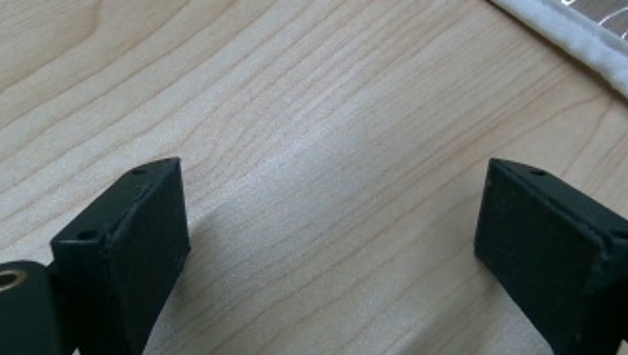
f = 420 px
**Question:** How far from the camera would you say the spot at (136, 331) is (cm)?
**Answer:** Its depth is about 6.9 centimetres.

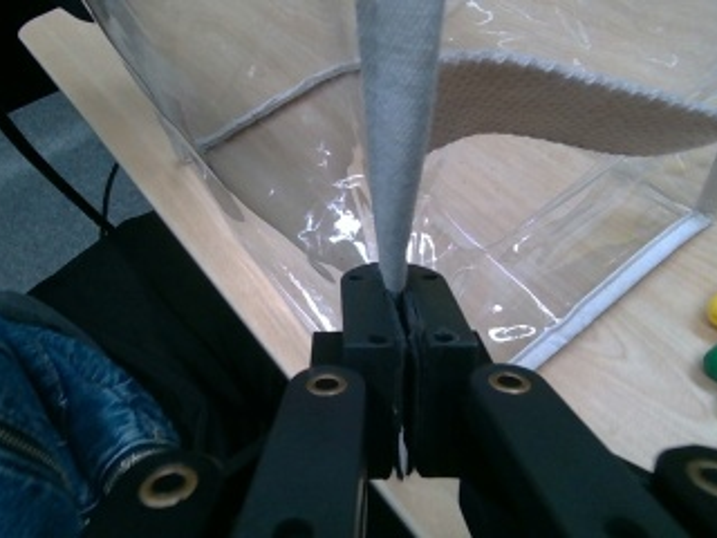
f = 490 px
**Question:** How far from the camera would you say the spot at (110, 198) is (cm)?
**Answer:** Its depth is about 122.5 centimetres.

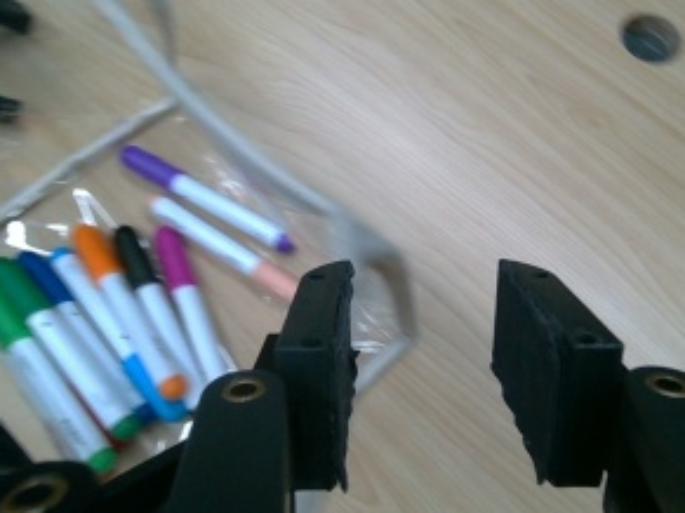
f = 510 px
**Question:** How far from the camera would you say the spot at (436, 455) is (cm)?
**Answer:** Its depth is about 29.7 centimetres.

